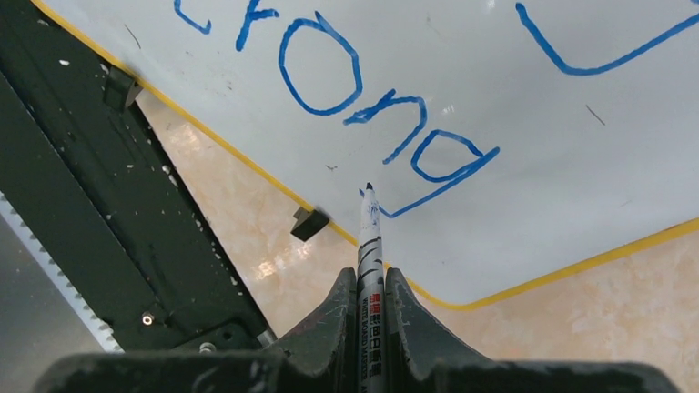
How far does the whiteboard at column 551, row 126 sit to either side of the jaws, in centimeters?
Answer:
7.2 right
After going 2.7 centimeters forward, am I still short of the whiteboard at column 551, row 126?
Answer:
yes
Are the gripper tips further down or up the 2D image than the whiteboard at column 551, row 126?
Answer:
down
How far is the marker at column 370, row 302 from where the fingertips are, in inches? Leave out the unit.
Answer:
1.7
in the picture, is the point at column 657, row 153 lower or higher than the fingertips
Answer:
higher
